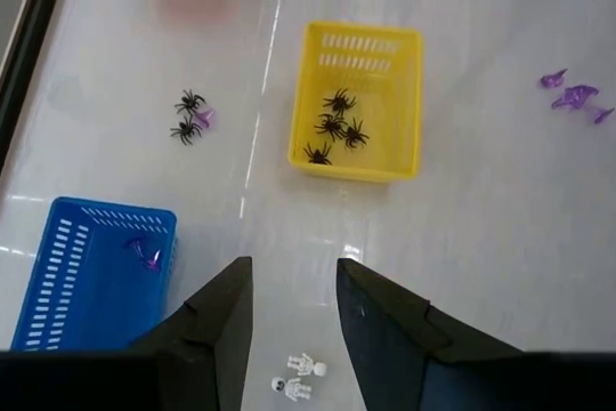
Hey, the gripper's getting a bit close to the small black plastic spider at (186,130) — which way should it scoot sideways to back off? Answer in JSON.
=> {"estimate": "right"}
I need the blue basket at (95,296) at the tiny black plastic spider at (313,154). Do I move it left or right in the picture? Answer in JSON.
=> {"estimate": "right"}
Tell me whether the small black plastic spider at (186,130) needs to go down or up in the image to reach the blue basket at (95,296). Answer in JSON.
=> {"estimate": "down"}
